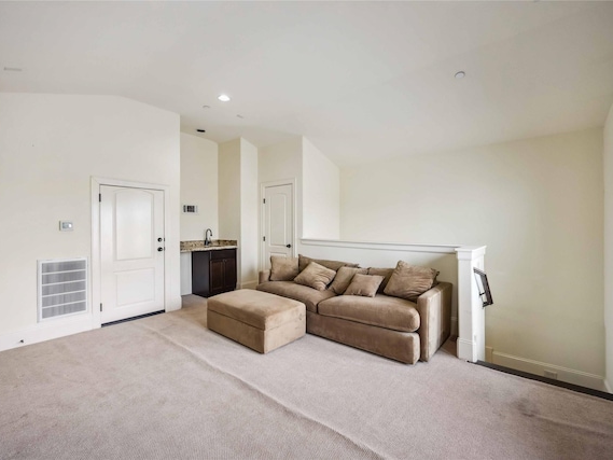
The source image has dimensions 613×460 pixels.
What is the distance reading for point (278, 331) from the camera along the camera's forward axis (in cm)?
302

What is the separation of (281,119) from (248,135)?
40.1 inches

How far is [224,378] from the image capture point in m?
2.43

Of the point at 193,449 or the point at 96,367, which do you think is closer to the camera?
the point at 193,449

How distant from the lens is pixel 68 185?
3333mm

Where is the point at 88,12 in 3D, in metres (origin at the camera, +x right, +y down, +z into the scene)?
(-1.64, -1.64, 2.08)

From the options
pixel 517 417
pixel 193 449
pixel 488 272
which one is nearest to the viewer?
pixel 193 449

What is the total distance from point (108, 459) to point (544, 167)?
5.33 meters

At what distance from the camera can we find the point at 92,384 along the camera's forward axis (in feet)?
7.57

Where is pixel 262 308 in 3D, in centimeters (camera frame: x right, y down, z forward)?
(-48, 84, 304)

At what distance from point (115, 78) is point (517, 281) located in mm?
5678

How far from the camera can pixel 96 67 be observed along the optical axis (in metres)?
2.82

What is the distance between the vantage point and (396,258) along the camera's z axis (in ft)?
12.6

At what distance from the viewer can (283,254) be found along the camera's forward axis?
17.1 ft

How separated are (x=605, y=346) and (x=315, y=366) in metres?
3.49

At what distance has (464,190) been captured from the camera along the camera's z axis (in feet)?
14.9

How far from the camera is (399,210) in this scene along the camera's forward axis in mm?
5186

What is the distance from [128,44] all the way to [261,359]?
126 inches

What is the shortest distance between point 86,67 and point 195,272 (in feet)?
11.5

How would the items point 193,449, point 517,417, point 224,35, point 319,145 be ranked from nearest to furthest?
1. point 193,449
2. point 517,417
3. point 224,35
4. point 319,145

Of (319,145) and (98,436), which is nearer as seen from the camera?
(98,436)

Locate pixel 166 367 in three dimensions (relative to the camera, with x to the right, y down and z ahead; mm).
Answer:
(-1298, 1273, 2588)

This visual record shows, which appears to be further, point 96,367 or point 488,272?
point 488,272
